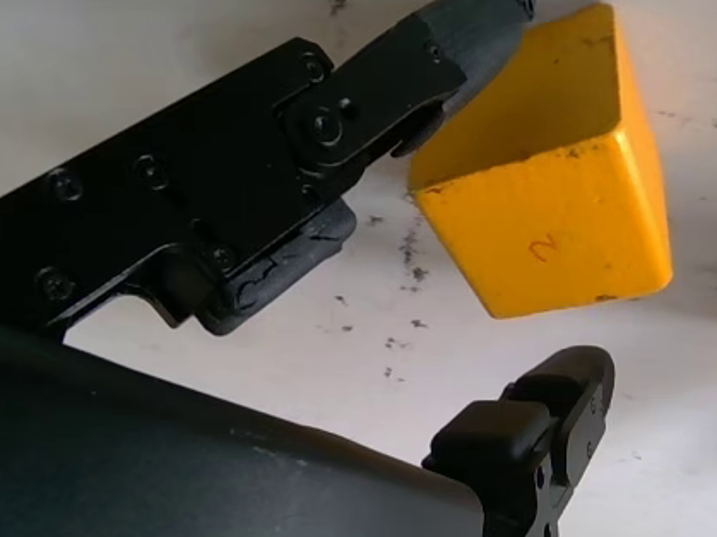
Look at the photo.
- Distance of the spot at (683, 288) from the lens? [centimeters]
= 21.7
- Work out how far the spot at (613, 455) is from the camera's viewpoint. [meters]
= 0.304
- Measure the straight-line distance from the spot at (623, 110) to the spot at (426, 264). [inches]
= 4.4
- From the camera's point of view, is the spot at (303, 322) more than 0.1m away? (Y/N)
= Y
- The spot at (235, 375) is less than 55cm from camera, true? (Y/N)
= Y
